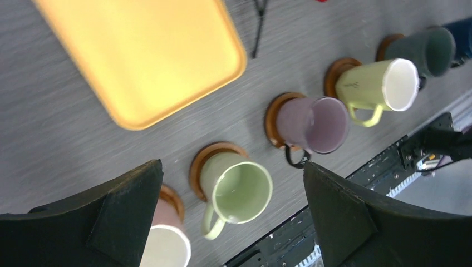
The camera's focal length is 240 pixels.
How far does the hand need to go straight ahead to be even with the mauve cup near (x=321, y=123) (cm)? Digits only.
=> 20.0
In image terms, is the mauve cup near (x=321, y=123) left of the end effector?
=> No
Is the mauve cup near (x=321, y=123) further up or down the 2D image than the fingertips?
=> Up
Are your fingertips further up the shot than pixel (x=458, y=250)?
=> Yes
